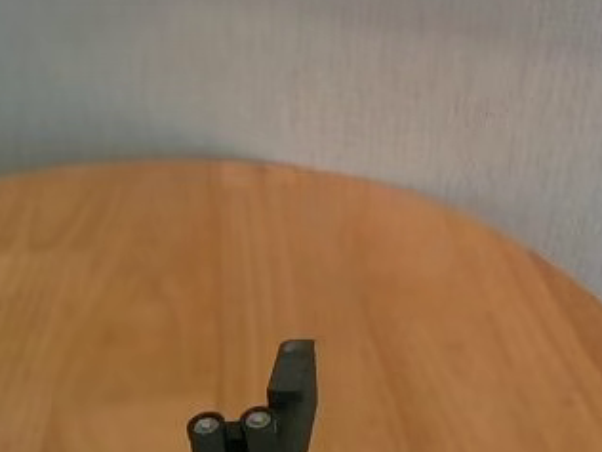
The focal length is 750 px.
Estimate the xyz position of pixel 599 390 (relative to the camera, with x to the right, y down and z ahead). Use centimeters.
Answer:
(15.1, 8.4, 37.1)

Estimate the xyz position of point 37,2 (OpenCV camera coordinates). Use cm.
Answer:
(-20.0, -17.1, 59.7)

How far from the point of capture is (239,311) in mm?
439

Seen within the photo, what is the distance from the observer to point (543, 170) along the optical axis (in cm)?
49.6

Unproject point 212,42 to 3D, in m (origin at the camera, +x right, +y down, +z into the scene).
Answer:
(-0.063, -0.133, 0.552)

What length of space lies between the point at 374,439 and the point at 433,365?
0.188 feet

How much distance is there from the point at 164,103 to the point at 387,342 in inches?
11.35

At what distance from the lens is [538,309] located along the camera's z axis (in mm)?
425

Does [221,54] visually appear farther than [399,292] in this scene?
Yes

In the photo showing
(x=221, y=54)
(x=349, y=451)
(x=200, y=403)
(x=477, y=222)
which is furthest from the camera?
(x=221, y=54)

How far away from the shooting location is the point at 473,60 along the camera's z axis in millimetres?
476

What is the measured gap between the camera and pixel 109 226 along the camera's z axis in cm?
51.8

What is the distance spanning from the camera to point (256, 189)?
1.803 feet

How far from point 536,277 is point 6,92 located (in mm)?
462

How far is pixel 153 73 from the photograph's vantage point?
0.588 meters

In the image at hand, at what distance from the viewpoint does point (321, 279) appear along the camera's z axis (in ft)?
1.505

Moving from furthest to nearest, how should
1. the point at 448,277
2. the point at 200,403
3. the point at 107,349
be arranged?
the point at 448,277, the point at 107,349, the point at 200,403

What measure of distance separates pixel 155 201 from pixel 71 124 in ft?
0.503

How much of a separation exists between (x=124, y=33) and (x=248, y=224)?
18.5 cm

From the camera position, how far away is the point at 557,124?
475 millimetres

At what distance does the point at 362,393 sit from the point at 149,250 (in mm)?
180

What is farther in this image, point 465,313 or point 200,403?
point 465,313

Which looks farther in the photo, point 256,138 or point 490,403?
point 256,138
